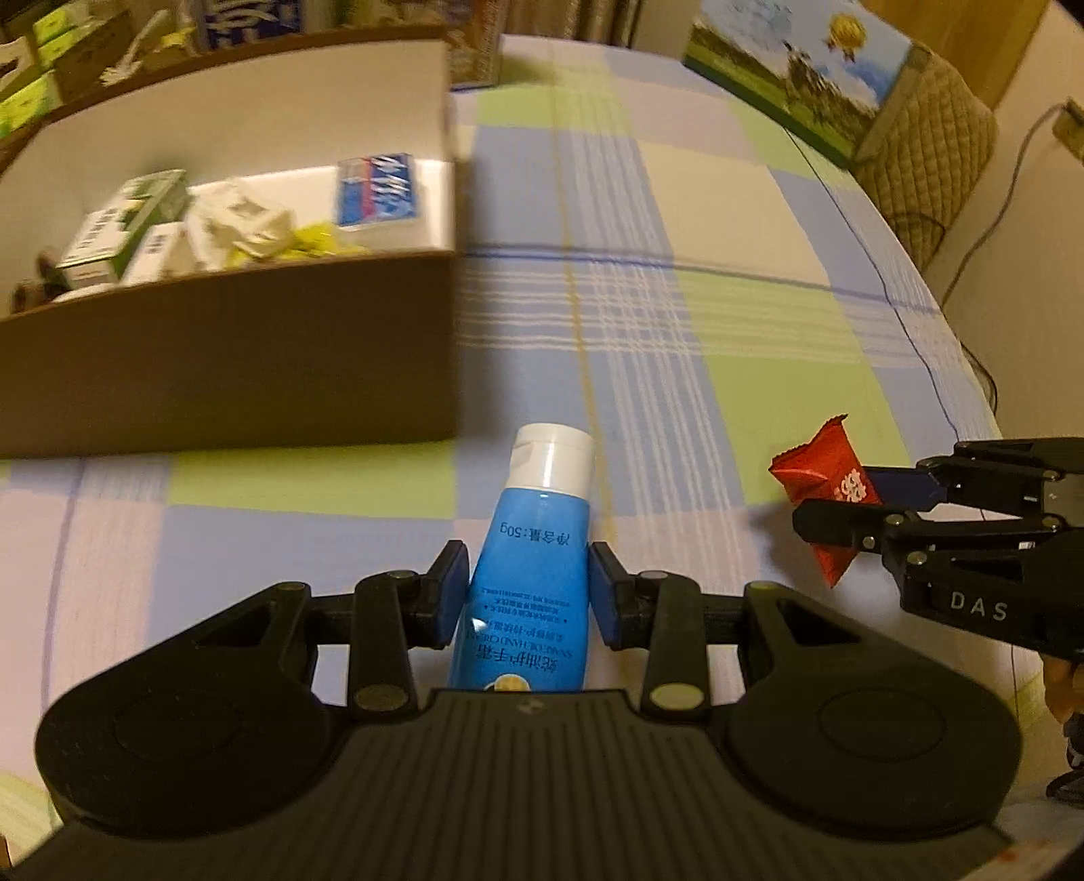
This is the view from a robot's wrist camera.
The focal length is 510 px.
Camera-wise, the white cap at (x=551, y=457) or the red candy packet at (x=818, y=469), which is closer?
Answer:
white cap
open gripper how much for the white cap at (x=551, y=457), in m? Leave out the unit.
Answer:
0.026
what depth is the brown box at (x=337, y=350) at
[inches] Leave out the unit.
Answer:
6.6
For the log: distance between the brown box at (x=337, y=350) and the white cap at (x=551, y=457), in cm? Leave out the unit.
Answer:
8.4
